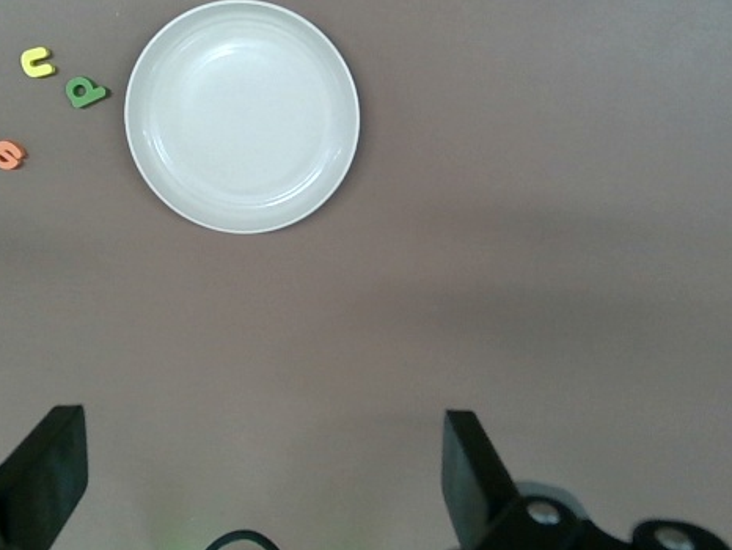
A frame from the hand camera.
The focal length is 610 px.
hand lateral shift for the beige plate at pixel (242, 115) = Left by 4.5 centimetres
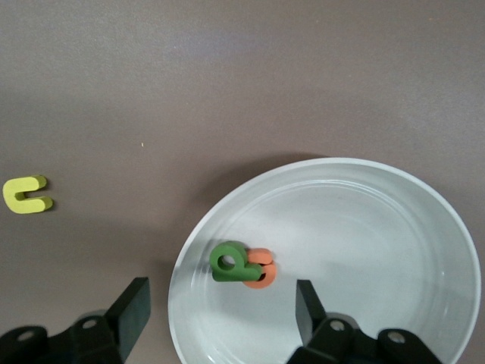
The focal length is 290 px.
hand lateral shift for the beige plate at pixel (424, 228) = Right by 12.6 centimetres
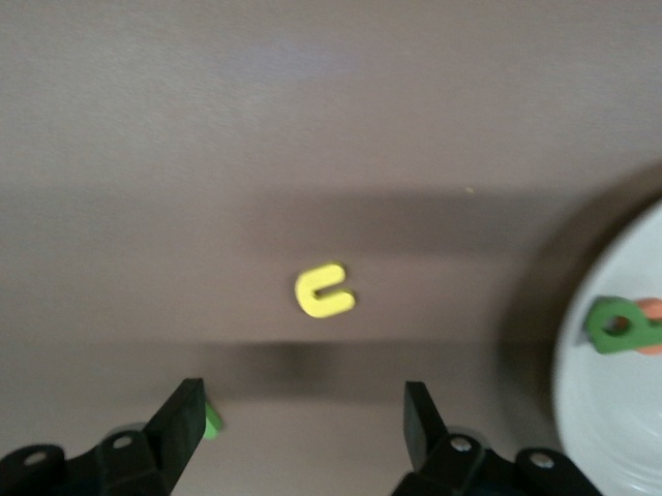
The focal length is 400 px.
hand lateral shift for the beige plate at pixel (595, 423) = Right by 14.4 centimetres
